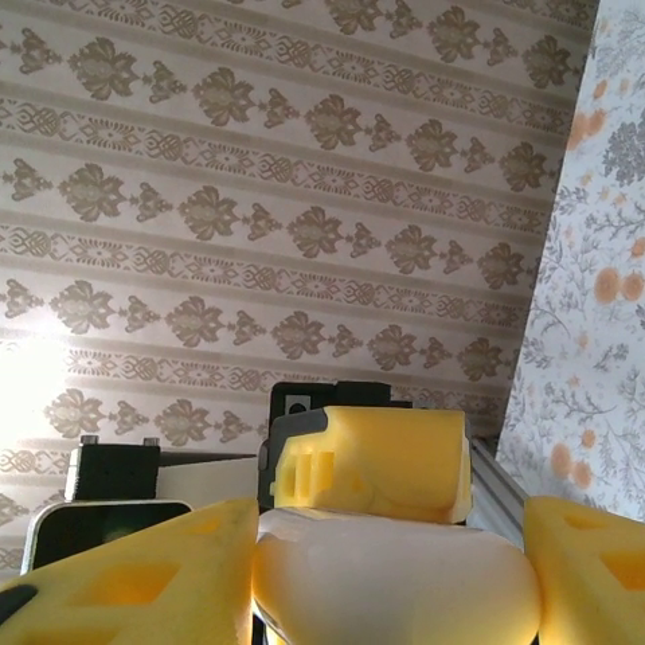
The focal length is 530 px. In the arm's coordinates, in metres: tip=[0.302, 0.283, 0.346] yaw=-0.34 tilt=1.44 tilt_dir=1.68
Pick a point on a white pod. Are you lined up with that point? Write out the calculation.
White pod: at (337, 578)
Where the gripper would land if it went straight down: (392, 522)
Gap right in the image ≈ 0.010 m (measured parallel to the ground, though from here the point appears left of the landing spot)
Gap up in the image ≈ -0.012 m
Image right, in the arm's axes = (cos(yaw), sin(yaw)) = (cos(-0.34), sin(-0.34)) = (0.943, -0.333)
Image up, in the arm's axes = (-sin(yaw), cos(yaw)) = (0.333, 0.943)
Move = gap right · image right + gap up · image up = 0.010 · (0.943, -0.333) + (-0.012) · (0.333, 0.943) = (0.005, -0.015) m
New position = tip + move = (0.302, 0.283) + (0.005, -0.015) = (0.307, 0.268) m
Length of the move = √(0.005² + (-0.015)²) = 0.016 m
Lined up (within 0.02 m)? 0.016 < 0.02, so yes
